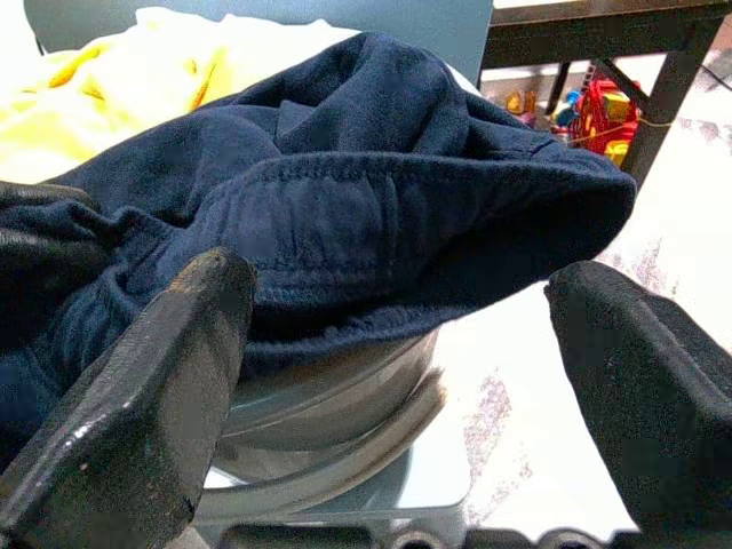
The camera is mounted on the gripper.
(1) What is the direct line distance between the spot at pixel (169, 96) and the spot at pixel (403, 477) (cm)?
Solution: 38.8 cm
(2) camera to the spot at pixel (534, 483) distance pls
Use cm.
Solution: 67.6 cm
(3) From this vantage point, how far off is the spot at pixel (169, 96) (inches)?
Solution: 9.2 in
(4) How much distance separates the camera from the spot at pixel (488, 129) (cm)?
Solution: 20.7 cm
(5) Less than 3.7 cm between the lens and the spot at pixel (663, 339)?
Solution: no
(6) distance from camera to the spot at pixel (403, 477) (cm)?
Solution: 45.1 cm
